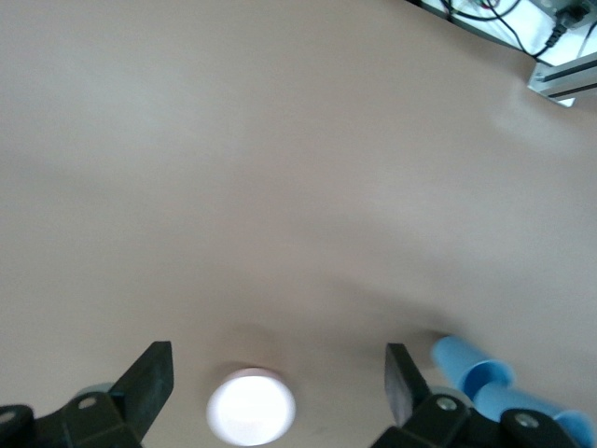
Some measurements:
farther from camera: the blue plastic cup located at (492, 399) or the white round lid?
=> the white round lid
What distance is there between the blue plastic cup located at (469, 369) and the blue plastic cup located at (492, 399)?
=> 53 mm
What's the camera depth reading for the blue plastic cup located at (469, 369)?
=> 491 mm
